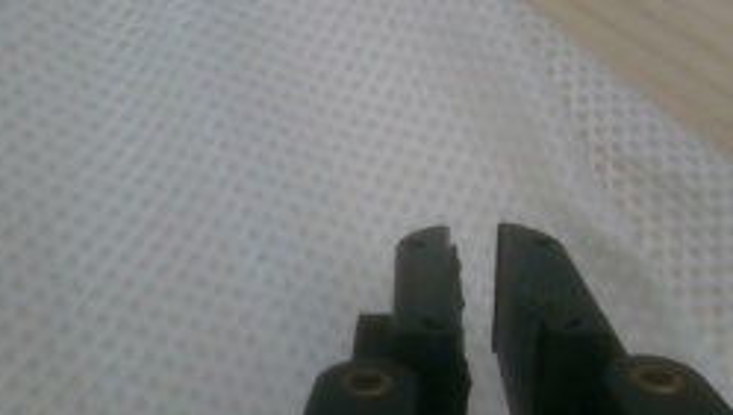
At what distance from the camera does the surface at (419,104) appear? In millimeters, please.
137 mm
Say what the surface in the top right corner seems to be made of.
Light wood
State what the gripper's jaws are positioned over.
The gripper's jaws are over a white mesh fabric.
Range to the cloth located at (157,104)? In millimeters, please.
145 mm
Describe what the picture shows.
A dark two-jawed gripper is held over a white, hole-patterned fabric, with a light brown wood-like surface visible in the top right corner.
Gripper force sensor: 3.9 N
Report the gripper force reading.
3.9 N
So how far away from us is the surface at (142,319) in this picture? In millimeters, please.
117 mm
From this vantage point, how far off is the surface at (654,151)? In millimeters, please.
133 mm
